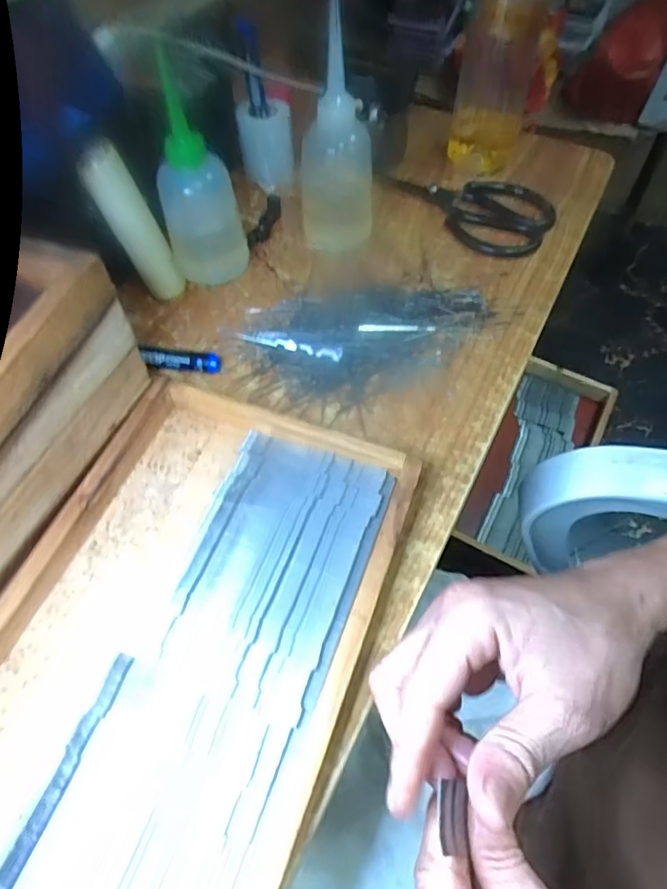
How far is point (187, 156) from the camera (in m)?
0.395
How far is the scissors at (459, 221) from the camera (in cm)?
52.2
